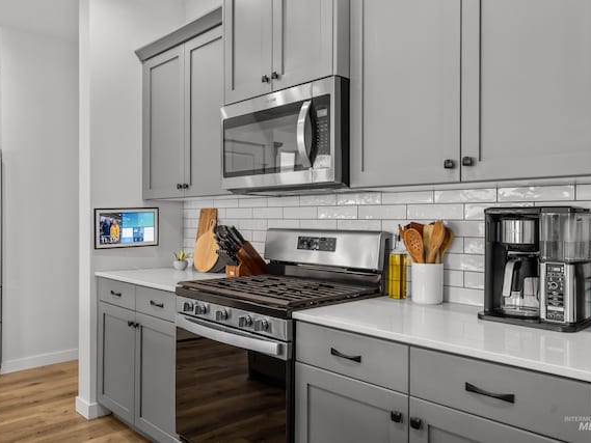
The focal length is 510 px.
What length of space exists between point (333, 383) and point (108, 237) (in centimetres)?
205

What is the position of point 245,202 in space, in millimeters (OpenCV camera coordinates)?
(-306, -115, 3126)

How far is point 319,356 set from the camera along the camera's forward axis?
1.76 meters

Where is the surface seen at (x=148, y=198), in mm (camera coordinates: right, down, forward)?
(-976, -151, 3361)

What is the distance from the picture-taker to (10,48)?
398cm

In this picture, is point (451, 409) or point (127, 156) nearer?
point (451, 409)

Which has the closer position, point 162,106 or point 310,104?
point 310,104

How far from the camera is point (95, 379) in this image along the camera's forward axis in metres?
3.15

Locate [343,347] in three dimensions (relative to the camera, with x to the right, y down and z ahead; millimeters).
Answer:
(157, 412, 1679)

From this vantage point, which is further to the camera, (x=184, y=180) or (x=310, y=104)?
(x=184, y=180)

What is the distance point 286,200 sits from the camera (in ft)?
9.38

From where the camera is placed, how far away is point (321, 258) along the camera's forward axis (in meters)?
2.51

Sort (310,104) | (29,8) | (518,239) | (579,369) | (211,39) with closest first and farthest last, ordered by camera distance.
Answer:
(579,369), (518,239), (310,104), (211,39), (29,8)

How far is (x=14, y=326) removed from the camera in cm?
401

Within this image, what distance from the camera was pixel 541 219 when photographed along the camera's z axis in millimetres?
1662

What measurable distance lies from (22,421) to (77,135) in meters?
2.34

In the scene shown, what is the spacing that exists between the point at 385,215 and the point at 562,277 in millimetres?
892

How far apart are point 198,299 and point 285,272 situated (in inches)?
22.7

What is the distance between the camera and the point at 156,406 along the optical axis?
260 cm

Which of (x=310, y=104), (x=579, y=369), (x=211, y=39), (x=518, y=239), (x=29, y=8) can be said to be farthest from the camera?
(x=29, y=8)

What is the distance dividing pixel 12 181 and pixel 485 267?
12.1 ft

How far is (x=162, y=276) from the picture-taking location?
2.96 meters

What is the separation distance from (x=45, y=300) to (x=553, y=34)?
160 inches
